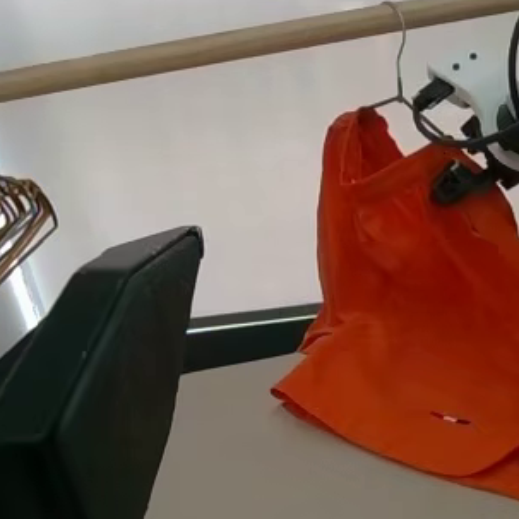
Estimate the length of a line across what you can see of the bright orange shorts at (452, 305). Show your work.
Actual size ≈ 23.0 cm
Opposite edges: (380, 455), (505, 196)
Apparent size = √((505 − 380)² + (455 − 196)²) = 288 px
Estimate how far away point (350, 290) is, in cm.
66.5
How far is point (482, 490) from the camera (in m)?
0.44
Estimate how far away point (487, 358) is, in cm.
56.7
